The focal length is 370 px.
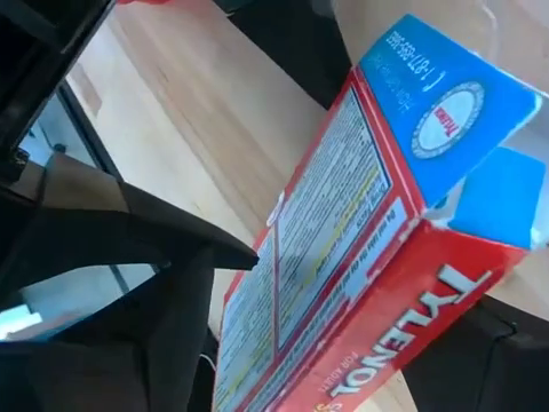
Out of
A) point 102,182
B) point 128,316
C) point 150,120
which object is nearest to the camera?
point 128,316

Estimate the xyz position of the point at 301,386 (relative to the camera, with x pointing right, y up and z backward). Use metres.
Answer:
(0.006, -0.040, -0.083)

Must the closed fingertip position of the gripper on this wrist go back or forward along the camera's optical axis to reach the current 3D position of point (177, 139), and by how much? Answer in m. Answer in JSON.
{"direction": "forward", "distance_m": 0.084}

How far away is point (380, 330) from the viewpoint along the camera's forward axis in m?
0.072

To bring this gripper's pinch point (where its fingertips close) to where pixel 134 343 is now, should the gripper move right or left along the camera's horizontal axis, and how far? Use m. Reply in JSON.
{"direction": "left", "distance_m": 0.029}

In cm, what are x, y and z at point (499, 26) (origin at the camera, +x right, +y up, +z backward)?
(6.0, 4.8, -10.0)

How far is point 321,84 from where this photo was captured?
0.125 metres

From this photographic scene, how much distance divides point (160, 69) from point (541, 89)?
0.166m

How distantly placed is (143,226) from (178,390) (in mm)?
40

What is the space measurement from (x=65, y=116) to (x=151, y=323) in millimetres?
264

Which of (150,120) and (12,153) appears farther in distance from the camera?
(150,120)

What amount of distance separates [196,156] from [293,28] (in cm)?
9.2

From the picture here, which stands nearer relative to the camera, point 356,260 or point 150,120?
point 356,260

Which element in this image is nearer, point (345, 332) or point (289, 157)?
point (345, 332)

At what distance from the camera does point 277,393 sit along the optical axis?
8.8cm

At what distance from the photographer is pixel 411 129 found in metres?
0.074

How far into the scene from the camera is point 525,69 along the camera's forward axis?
9.8cm

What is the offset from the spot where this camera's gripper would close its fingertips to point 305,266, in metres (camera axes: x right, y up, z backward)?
(0.000, 0.004, 0.015)

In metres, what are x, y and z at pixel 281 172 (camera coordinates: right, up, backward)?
(0.003, 0.014, -0.154)

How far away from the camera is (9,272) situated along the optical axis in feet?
0.247

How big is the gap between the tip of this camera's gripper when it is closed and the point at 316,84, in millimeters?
63

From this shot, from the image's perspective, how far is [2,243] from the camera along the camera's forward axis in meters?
0.073

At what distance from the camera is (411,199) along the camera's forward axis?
0.210 feet

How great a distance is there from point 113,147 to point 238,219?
11.3 cm

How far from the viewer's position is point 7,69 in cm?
7.4

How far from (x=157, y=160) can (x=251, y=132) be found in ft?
0.240

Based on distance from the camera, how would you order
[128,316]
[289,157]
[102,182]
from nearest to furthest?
[128,316], [102,182], [289,157]
